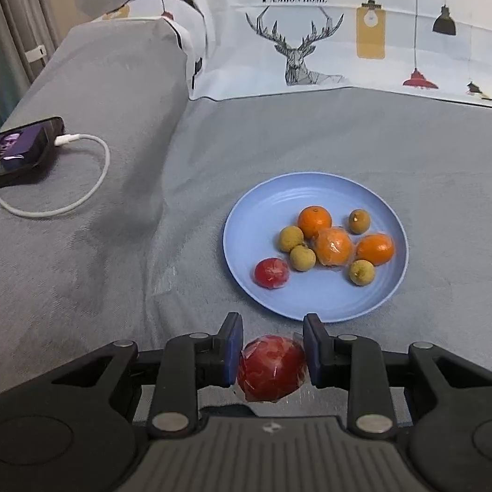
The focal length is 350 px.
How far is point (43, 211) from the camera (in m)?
0.219
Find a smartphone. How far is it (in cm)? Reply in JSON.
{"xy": [0, 157], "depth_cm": 22.9}
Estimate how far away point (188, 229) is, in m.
0.394
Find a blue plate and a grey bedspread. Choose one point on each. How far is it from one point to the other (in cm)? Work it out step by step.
Blue plate: at (247, 211), depth ≈ 39.9 cm
Grey bedspread: at (448, 169), depth ≈ 47.0 cm
Gap across the image ≈ 30.0 cm
Depth gap = 47.0 − 39.9 = 7.1 cm
Distance = √(gap across the image² + depth gap²) = √(30.0² + 7.1²) = 30.8 cm
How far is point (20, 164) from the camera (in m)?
0.222
